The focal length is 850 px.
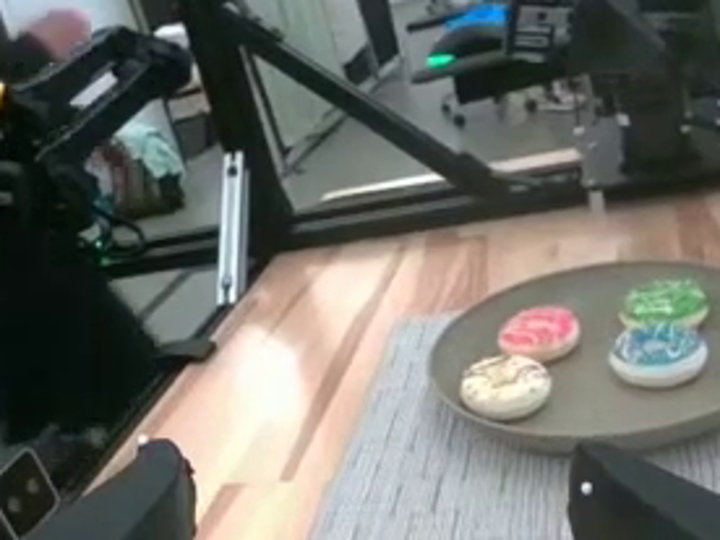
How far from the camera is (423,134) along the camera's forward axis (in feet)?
2.54

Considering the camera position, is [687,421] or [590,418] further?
[590,418]

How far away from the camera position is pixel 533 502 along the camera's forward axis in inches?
15.99

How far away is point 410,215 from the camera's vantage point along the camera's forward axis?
0.80m

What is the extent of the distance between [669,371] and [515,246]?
270 mm

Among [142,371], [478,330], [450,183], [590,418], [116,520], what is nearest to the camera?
[116,520]

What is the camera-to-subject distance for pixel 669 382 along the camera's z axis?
453 mm

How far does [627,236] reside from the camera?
2.208ft

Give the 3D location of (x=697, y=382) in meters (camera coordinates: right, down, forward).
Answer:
(0.178, 0.060, 0.454)

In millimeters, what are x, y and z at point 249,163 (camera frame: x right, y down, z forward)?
(-107, -101, 812)

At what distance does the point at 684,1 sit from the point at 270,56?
0.35 metres

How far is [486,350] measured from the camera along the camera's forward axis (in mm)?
522

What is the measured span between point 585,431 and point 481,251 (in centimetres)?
32.0

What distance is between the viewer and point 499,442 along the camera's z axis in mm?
448

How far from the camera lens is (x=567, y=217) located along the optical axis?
742 millimetres

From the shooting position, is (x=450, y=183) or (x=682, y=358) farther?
(x=450, y=183)

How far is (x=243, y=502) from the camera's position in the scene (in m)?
0.46

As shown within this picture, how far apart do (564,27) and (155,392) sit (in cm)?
38.0

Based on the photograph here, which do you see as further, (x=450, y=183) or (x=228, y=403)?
(x=450, y=183)

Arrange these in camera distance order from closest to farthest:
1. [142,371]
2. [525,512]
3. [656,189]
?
[525,512] < [142,371] < [656,189]

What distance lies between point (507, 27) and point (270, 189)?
333 millimetres

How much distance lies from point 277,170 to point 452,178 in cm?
17.2

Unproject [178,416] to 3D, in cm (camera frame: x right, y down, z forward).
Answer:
(-12.8, 10.3, 58.0)
